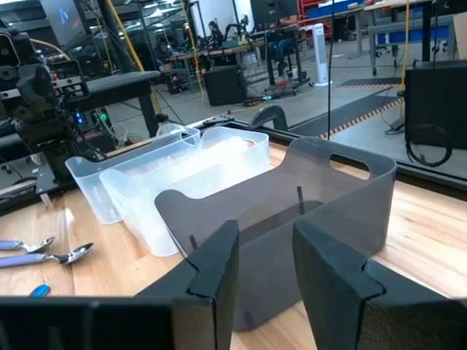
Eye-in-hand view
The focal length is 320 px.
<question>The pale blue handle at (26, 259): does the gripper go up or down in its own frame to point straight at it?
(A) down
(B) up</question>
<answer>(A)</answer>
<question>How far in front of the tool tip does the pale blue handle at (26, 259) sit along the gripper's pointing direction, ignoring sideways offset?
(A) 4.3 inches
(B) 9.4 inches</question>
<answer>(B)</answer>
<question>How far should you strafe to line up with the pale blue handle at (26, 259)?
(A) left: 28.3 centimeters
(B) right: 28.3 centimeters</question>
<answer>(A)</answer>
